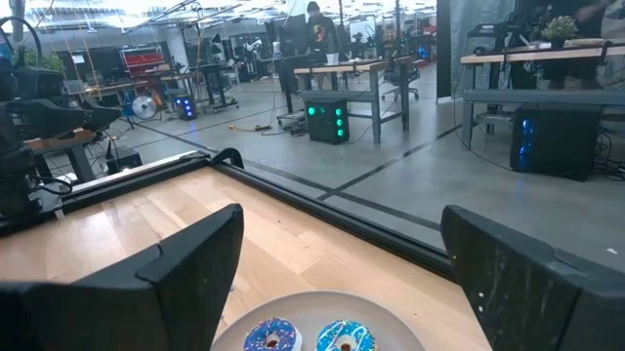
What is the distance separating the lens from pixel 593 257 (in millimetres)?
1425

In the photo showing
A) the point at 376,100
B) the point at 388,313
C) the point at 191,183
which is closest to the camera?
the point at 388,313

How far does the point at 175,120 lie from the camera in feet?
18.487

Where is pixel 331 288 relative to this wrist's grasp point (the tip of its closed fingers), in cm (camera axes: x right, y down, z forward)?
(1.2, 10.4, 23.3)

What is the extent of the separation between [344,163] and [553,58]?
1.813 metres

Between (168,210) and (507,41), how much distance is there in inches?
125.07

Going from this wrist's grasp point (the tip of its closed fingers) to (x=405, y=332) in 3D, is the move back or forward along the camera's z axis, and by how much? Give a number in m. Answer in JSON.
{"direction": "forward", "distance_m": 0.153}

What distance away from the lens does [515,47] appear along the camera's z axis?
270.1 centimetres

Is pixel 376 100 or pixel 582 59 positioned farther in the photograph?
pixel 376 100

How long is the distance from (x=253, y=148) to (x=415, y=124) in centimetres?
205.6

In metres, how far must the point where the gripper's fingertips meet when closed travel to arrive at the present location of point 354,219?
0.339

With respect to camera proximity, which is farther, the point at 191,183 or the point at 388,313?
the point at 191,183

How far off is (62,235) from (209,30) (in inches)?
205.47

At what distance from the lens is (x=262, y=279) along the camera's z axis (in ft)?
1.217

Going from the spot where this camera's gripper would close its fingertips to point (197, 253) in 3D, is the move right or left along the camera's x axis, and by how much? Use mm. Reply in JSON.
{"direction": "left", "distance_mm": 38}

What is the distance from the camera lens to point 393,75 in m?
3.765

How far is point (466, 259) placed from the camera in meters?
0.091

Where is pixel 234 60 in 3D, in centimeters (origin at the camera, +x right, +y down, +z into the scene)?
(-125.9, -189.4, 519.8)

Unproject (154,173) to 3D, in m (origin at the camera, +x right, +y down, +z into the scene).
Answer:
(-0.380, -0.006, 0.765)

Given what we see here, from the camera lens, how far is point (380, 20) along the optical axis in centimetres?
405.3

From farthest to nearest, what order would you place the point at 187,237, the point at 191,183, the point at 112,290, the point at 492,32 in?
the point at 492,32 → the point at 191,183 → the point at 187,237 → the point at 112,290

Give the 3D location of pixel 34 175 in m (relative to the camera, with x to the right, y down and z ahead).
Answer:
(-0.538, -0.001, 0.608)

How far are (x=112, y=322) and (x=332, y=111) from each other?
367.3cm

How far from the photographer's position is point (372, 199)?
7.690ft

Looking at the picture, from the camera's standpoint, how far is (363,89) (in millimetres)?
3858

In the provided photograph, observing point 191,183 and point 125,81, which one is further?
point 125,81

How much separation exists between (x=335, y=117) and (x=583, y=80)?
7.158 ft
